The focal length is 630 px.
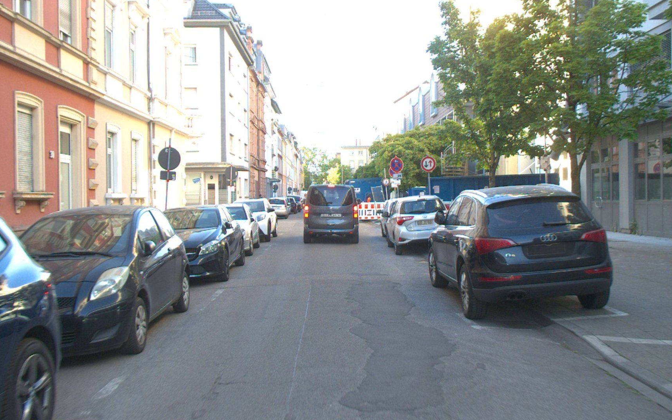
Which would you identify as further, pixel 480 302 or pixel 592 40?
pixel 592 40

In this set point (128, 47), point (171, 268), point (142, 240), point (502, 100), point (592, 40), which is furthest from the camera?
point (128, 47)

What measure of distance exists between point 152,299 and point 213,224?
594cm

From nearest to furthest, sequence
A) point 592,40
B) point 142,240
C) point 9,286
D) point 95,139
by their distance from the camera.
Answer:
1. point 9,286
2. point 142,240
3. point 592,40
4. point 95,139

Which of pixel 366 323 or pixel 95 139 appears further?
pixel 95 139

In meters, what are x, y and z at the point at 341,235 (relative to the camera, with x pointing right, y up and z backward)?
(0.18, -0.80, -21.23)

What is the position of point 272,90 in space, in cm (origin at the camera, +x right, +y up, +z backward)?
(-721, 1302, -7213)

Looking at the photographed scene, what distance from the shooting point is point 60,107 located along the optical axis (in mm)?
15351

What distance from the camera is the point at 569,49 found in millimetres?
15701

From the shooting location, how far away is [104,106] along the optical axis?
18439 millimetres

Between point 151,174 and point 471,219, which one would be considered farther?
point 151,174

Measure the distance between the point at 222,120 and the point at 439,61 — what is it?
75.1ft

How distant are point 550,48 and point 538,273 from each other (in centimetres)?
811

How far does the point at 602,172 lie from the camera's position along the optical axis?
2584 cm

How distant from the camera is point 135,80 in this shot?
22.3 m

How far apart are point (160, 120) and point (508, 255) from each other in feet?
59.2

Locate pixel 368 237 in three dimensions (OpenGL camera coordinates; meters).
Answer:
(1.25, -1.00, -24.36)

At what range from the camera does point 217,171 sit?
43.5 meters

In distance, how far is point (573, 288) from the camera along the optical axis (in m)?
7.70

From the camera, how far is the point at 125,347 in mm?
6464

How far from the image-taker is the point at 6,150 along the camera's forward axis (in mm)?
12755

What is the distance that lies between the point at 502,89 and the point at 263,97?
51.2 metres

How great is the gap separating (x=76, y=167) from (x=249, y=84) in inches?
1540
